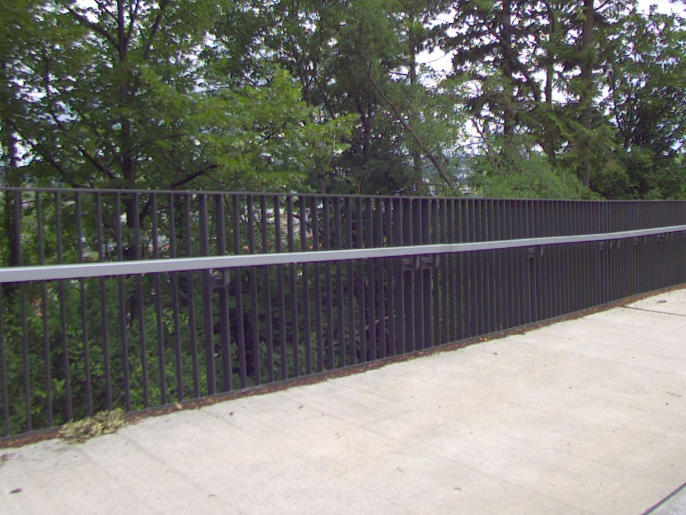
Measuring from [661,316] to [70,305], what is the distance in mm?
6490

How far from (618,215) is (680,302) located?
131 centimetres

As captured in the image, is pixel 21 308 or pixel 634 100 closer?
pixel 21 308

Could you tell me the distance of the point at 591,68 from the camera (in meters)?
16.4

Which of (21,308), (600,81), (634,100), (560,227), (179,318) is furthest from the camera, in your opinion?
(634,100)

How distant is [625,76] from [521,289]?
43.4ft

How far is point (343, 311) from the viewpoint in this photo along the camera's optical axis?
1430cm

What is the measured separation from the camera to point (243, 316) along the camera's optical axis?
18641 millimetres

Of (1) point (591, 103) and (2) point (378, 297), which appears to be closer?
(1) point (591, 103)

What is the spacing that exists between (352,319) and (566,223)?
27.5 ft

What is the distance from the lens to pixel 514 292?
6.94m

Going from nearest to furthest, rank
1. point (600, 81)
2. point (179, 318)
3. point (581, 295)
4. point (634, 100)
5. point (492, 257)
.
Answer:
1. point (492, 257)
2. point (581, 295)
3. point (179, 318)
4. point (600, 81)
5. point (634, 100)

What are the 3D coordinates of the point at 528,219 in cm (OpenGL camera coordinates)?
(195, 39, -709)

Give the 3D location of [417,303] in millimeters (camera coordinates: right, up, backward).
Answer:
(1462, -854, -13372)

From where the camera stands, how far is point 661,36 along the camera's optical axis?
62.6 ft

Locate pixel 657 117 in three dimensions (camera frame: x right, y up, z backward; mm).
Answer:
(9036, 3865, -19200)

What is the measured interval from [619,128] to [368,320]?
873 cm

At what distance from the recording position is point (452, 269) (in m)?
6.18

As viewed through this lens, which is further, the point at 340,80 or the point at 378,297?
the point at 378,297

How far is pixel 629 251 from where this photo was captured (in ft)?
30.1

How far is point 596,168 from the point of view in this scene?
18527mm

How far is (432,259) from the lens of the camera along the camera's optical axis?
5.82 metres

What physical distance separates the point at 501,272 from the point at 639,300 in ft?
10.2
